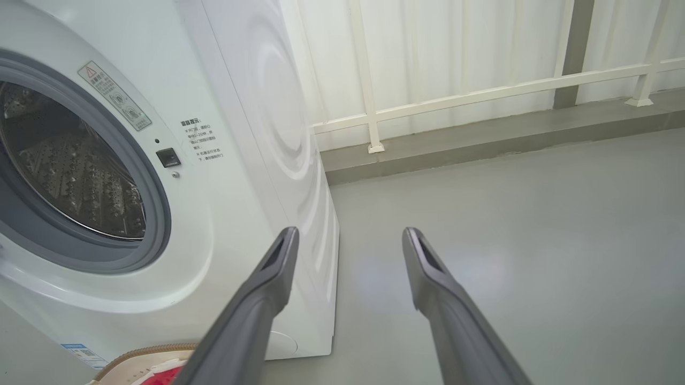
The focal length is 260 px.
how much farther is the point at <623, 294> compared to the point at <128, 265>
Roughly is fine. 93 mm
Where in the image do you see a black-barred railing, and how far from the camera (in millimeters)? I'd need a view that shows the black-barred railing, and this one doesn't.
Give the pixel coordinates of a white railing. <481, 95>
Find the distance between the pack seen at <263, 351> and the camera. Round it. I don't see the pack anywhere in the frame.
what's the real distance the point at <585, 261> to the point at <346, 110>
Roughly is fine. 1050 mm
